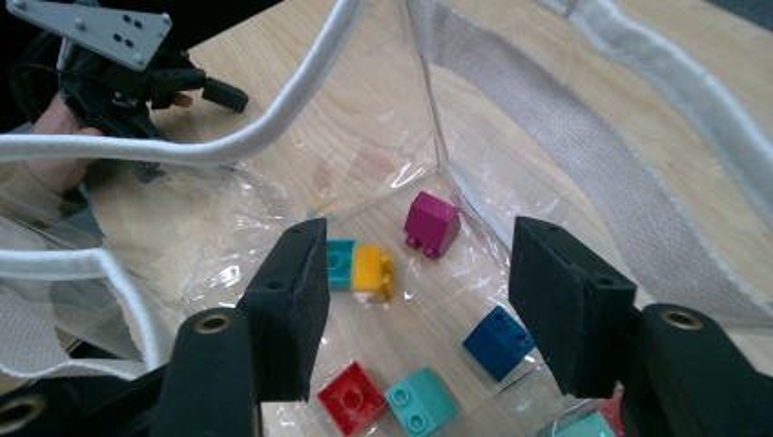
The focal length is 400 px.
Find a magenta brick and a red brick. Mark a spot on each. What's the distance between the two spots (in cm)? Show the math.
Magenta brick: pixel (432, 223), depth ~ 27.8 cm
Red brick: pixel (352, 394), depth ~ 24.2 cm
Offset across the image ~ 11.7 cm
Depth offset = 27.8 - 24.2 = 3.6 cm
Straight-line distance = sqrt(offset across the image**2 + depth offset**2) = sqrt(11.7**2 + 3.6**2) = 12.2 cm
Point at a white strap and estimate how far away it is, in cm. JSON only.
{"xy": [276, 119], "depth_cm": 11.6}
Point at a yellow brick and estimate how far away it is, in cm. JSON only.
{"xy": [372, 272], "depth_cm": 26.3}
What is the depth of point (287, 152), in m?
0.366
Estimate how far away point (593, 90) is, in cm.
35.3
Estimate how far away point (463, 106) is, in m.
0.364
